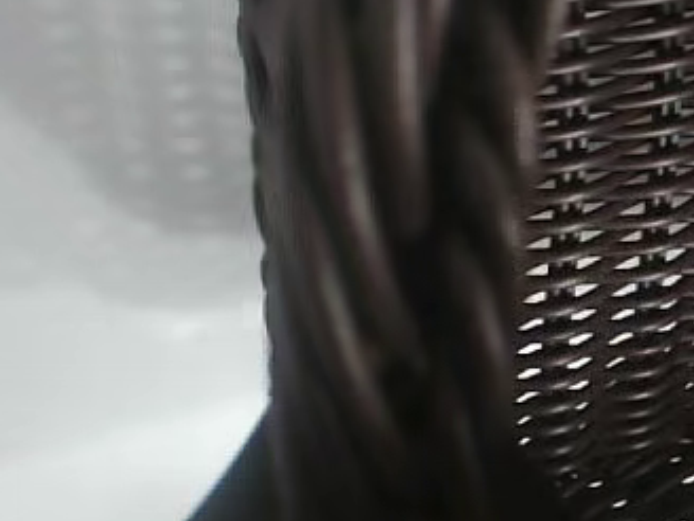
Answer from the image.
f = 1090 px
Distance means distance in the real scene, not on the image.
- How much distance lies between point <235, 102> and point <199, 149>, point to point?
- 0.014 m.
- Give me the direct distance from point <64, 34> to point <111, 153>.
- 0.029 m.
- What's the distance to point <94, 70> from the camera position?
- 0.247 m.
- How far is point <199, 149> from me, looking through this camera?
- 0.261 m.
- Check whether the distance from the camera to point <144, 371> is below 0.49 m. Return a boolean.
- True
